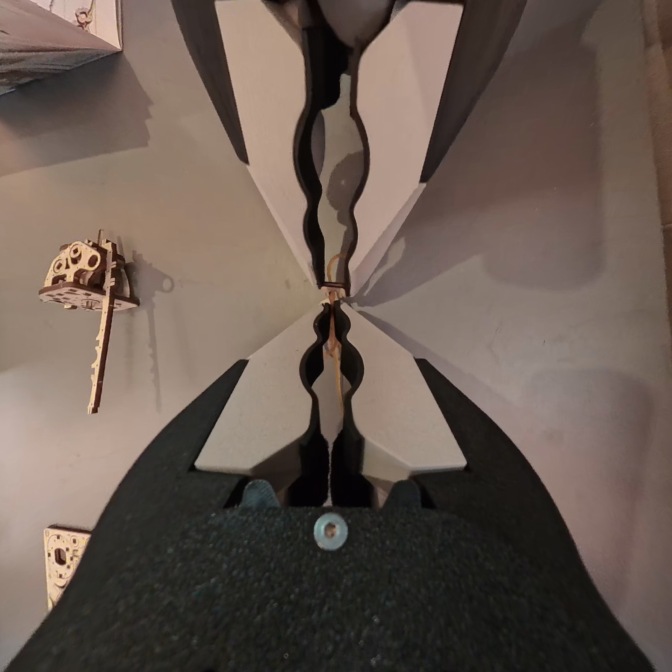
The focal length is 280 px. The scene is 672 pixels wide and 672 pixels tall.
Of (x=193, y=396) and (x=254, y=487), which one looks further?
(x=193, y=396)

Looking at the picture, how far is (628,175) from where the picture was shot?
13.2 cm

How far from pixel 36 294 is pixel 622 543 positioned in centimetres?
42.6

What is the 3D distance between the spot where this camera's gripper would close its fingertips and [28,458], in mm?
307

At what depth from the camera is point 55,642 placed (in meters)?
0.04

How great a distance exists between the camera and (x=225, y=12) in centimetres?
7.9

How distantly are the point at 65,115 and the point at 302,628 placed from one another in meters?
0.35

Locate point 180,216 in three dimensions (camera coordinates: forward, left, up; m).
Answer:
(0.199, 0.110, 0.084)

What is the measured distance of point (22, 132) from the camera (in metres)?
0.24

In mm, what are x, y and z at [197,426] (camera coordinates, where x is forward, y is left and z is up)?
(73, 36, -23)

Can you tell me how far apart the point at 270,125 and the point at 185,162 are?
5.48 inches

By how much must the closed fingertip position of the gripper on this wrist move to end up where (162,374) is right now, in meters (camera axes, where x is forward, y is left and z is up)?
(0.053, 0.126, -0.042)

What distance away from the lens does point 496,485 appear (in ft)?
0.20

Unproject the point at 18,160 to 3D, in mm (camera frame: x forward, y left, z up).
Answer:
(240, 270, 150)

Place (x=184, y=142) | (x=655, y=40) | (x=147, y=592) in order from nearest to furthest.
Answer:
(x=147, y=592) < (x=655, y=40) < (x=184, y=142)

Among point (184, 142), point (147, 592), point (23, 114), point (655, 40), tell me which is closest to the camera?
point (147, 592)

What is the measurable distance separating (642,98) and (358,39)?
0.14 m

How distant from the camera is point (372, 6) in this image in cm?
8.7

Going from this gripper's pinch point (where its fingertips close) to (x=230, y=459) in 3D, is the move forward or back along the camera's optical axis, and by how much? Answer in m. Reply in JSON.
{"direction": "back", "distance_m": 0.087}

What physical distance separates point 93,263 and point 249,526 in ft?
0.64

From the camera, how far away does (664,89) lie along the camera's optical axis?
0.13 metres

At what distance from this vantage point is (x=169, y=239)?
7.93 inches

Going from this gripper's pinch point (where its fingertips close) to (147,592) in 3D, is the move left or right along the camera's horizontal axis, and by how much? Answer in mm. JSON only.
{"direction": "left", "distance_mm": 29}

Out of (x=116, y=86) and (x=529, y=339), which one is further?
(x=116, y=86)

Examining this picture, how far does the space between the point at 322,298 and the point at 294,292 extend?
19mm

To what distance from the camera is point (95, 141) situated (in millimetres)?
217

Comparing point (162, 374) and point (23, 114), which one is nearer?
point (162, 374)
